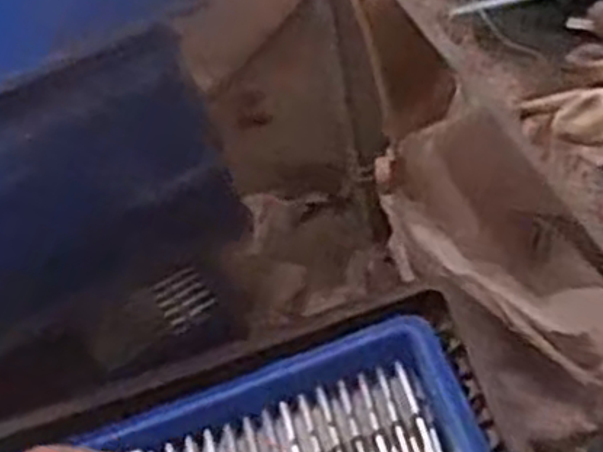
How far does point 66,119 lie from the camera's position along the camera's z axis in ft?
2.560

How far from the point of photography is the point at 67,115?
779 mm

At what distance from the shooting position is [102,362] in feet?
3.227

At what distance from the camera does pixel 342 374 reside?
636 millimetres

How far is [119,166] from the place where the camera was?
836 mm

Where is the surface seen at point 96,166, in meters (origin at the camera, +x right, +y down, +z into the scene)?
(-0.166, -0.050, 0.827)

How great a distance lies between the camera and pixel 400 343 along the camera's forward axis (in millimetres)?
635

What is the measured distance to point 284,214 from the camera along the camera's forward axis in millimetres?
1027

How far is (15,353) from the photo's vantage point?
932 millimetres

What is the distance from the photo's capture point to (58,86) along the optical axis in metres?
0.756
